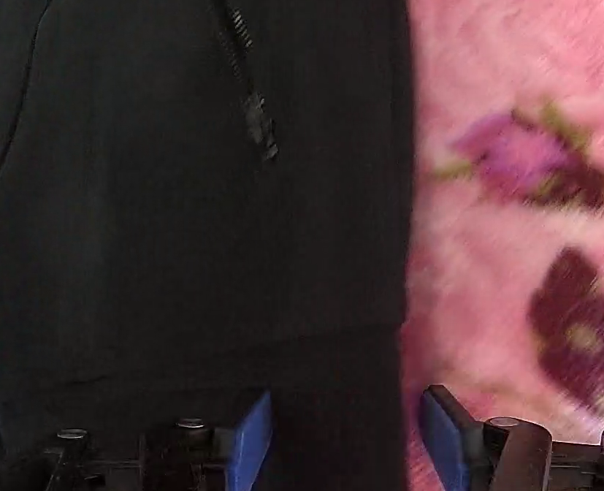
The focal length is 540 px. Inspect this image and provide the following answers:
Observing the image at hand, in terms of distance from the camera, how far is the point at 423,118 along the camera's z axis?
177mm

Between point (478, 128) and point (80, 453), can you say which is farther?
point (478, 128)

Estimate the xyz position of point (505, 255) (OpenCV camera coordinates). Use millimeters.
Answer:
(62, 3, 158)

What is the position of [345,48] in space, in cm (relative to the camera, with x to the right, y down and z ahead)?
(1.4, -6.8, 17.9)

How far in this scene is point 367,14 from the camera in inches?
7.19

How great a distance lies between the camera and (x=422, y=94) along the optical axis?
0.179 m

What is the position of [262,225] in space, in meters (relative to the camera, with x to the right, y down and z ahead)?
(-0.012, -0.006, 0.171)

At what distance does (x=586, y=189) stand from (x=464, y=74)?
2.22 inches

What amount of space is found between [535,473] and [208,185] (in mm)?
139

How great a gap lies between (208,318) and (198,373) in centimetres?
1.9

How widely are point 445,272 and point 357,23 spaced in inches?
3.62

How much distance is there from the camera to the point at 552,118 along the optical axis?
0.156m

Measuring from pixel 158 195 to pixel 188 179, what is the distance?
14 millimetres

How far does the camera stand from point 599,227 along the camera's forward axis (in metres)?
0.145

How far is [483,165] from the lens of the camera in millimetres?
165

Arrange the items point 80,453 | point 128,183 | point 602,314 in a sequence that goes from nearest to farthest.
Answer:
point 80,453 < point 602,314 < point 128,183

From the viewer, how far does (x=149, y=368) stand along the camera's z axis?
0.182 m

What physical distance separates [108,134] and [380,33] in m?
0.115

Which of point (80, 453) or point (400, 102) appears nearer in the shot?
point (80, 453)

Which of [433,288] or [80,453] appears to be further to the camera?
[433,288]

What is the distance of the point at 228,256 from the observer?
0.174 metres

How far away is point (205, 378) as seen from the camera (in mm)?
172

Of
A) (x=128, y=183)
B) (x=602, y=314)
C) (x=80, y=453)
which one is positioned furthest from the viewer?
(x=128, y=183)
